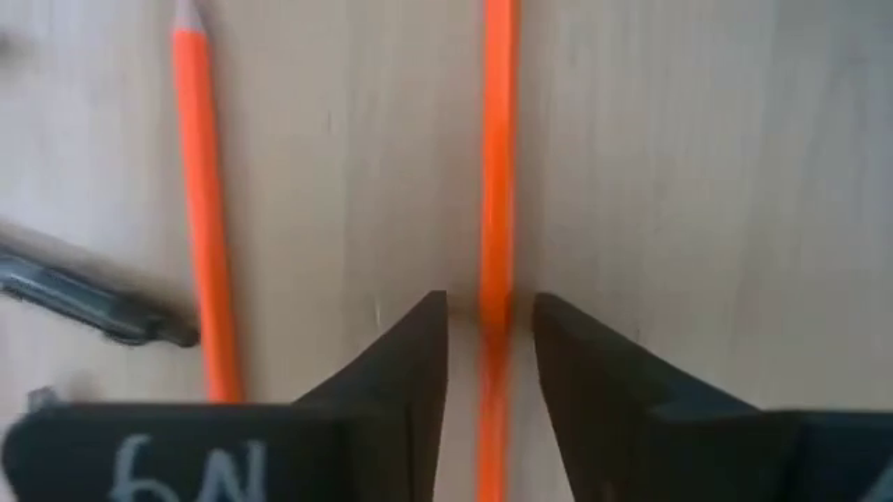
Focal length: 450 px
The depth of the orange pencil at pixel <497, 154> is 10.0 cm.
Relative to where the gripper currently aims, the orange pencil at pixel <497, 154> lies 0.1 cm to the right and 4.0 cm up.
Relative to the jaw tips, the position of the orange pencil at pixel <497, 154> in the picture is higher.
